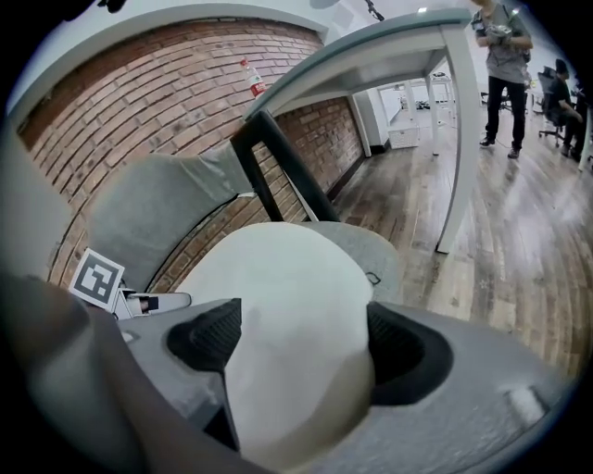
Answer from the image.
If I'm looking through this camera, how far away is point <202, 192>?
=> The camera is 29.7 cm from point <202, 192>.
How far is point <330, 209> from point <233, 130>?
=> Estimated: 60.1 cm.
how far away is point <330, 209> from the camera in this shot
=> It's roughly 22.6 cm from the lens.
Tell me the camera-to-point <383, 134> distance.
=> 123.1 cm.
